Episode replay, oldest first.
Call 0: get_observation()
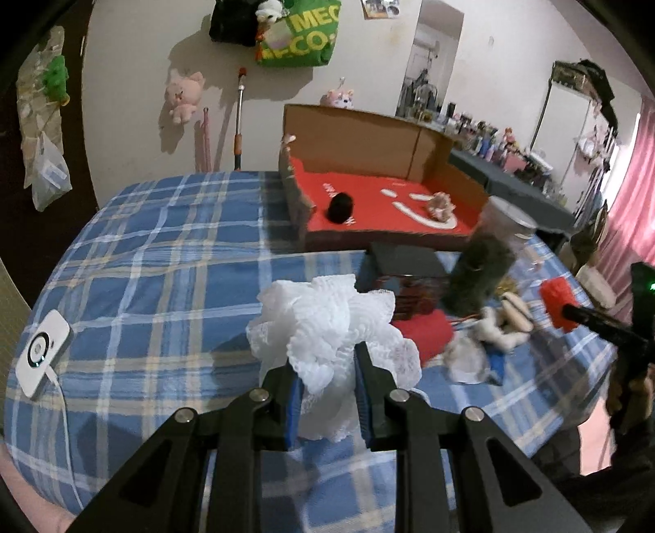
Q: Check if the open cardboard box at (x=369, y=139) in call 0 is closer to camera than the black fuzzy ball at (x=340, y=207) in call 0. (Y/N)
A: N
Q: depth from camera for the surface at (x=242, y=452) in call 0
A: 51 mm
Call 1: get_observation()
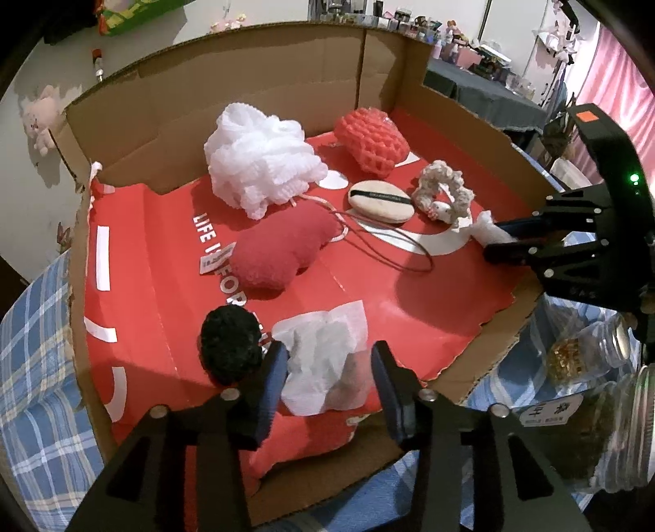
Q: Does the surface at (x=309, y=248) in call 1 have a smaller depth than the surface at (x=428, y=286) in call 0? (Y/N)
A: Y
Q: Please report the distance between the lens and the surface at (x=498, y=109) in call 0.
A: 1120 mm
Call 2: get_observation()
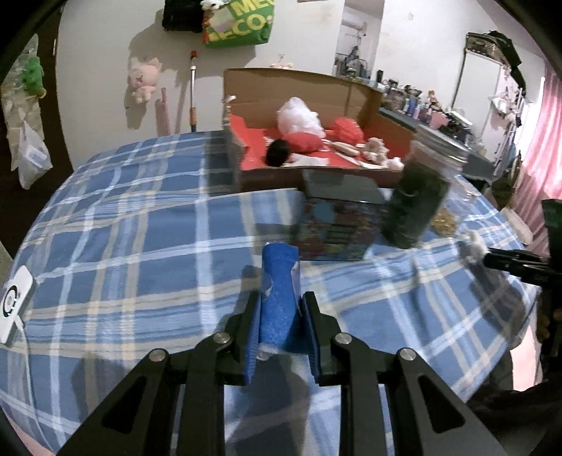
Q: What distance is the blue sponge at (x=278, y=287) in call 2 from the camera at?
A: 120 mm
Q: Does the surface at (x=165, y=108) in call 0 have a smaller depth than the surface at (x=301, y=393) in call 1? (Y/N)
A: N
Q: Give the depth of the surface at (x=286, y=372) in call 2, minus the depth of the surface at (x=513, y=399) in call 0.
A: -66 mm
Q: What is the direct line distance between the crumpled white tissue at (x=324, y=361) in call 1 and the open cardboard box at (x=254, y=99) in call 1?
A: 224 mm
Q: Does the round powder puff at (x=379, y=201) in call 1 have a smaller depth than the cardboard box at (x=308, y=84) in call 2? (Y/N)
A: Y
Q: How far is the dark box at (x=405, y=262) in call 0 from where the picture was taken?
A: 193 mm
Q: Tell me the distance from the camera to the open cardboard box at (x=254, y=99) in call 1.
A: 176 mm
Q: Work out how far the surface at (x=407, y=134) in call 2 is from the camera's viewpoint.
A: 351 mm
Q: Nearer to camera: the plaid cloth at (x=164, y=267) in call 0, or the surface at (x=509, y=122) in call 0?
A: the plaid cloth at (x=164, y=267) in call 0
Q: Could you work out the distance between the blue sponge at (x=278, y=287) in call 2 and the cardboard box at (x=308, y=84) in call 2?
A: 442 mm
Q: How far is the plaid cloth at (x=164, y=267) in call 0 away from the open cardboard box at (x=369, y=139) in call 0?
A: 424 mm
